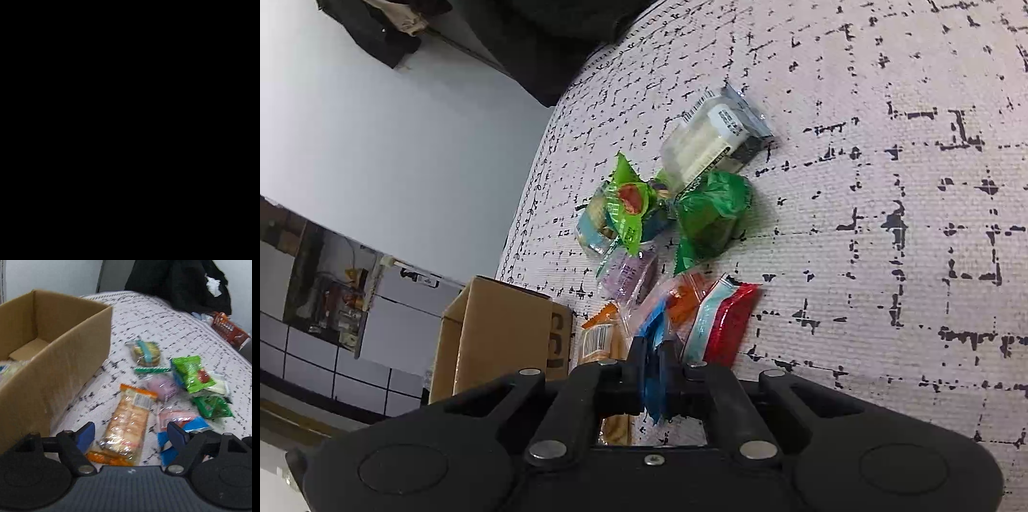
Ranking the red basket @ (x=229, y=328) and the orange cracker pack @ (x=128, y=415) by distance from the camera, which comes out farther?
red basket
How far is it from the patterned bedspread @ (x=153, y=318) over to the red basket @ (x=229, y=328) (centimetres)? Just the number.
28.6
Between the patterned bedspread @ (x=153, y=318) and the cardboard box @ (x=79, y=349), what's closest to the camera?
cardboard box
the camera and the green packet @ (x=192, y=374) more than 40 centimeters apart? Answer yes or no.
no
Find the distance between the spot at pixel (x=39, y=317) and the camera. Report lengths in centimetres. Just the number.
20.0
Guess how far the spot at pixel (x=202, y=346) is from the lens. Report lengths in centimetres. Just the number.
33.5
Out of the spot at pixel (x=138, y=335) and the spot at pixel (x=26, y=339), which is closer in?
spot at pixel (x=26, y=339)
